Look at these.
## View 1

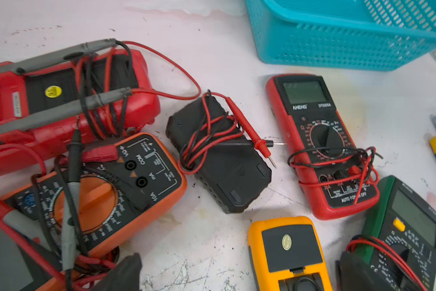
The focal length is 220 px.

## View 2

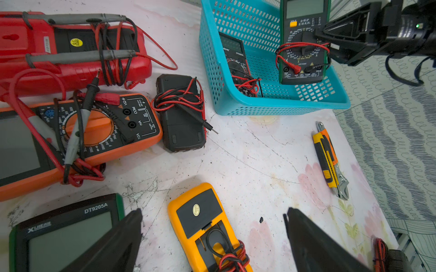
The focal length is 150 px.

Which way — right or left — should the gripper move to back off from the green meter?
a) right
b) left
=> a)
